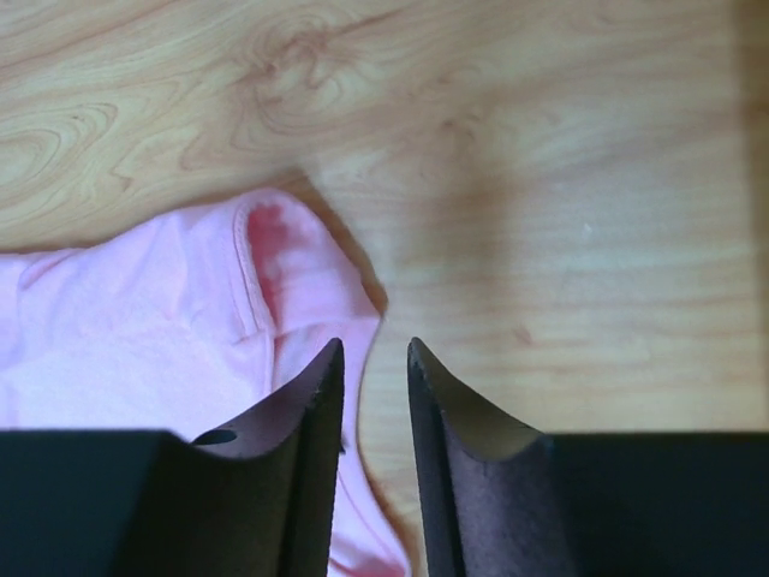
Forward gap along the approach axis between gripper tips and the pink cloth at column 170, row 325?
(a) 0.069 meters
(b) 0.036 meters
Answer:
b
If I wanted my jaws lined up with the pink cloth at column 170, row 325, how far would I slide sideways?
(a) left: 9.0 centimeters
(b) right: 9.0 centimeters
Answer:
a
